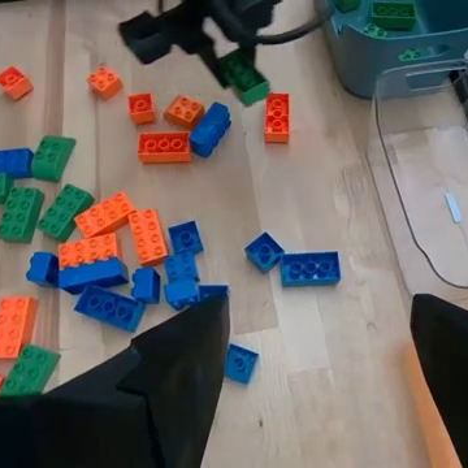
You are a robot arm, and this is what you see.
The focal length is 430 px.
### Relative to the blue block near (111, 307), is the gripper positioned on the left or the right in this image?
right

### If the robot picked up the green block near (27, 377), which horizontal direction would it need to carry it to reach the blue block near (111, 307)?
right

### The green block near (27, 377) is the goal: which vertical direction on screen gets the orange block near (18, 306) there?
down

